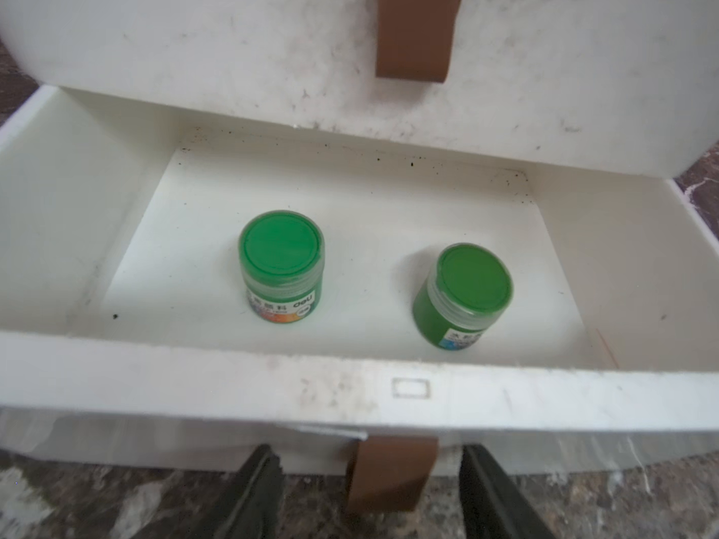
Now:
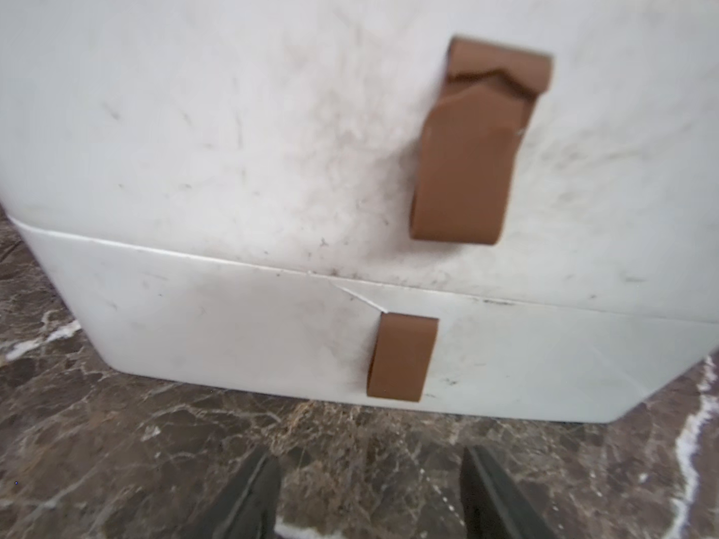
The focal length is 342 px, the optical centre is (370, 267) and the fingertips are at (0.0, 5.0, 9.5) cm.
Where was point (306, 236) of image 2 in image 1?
[290, 87]
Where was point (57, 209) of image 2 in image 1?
[69, 65]
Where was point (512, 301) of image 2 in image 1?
[469, 152]
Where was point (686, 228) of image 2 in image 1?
[613, 75]
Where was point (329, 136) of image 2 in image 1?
out of view
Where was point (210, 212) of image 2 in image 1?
[205, 63]
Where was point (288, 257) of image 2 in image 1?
[276, 110]
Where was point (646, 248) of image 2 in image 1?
[581, 96]
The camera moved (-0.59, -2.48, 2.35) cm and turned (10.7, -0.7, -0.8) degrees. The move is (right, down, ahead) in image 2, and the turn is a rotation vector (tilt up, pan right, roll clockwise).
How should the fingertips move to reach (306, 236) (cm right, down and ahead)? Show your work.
Match in image 1: (290, 87)
Lens distortion: small, but non-square pixels can throw off triangulation
Depth by eye ≈ 9.3 cm
Right of the camera = (x − centre x) × depth / focal length = (306 − 370) × 9.3 / 342 = -1.7 cm
Down from the camera = (y − centre y) × depth / focal length = (236 − 267) × 9.3 / 342 = -0.8 cm
From the fingertips = (right, down, depth) − fingertips = (-1.7, -0.8, 9.3) − (0.0, 5.0, 9.5) = (-1.7, -5.8, -0.2) cm
Between the fingers? no
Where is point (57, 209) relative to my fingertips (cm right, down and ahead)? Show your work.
Match in image 1: (69, 65)
Lens distortion: small, but non-square pixels can throw off triangulation
Depth by eye ≈ 9.2 cm
Right of the camera = (x − centre x) × depth / focal length = (57 − 370) × 9.2 / 342 = -8.4 cm
Down from the camera = (y − centre y) × depth / focal length = (209 − 267) × 9.2 / 342 = -1.6 cm
From the fingertips = (right, down, depth) − fingertips = (-8.4, -1.6, 9.2) − (0.0, 5.0, 9.5) = (-8.4, -6.6, -0.3) cm
Between the fingers? no
